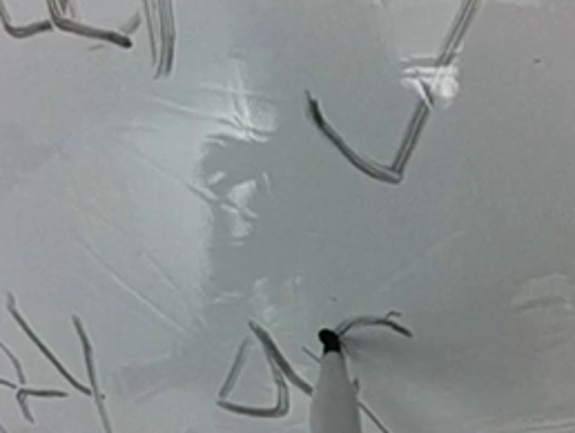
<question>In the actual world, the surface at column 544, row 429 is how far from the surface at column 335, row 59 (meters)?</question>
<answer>~0.08 m</answer>
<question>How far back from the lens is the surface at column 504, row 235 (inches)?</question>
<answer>It's roughly 5 in from the lens.</answer>
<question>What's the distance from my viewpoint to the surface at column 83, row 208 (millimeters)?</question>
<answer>The surface at column 83, row 208 sits about 148 mm away.</answer>
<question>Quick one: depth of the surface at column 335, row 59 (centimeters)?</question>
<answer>It's about 12 cm away.</answer>
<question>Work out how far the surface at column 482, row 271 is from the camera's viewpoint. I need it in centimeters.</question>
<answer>Depth: 12 cm.</answer>
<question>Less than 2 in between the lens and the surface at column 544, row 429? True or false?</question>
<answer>False.</answer>
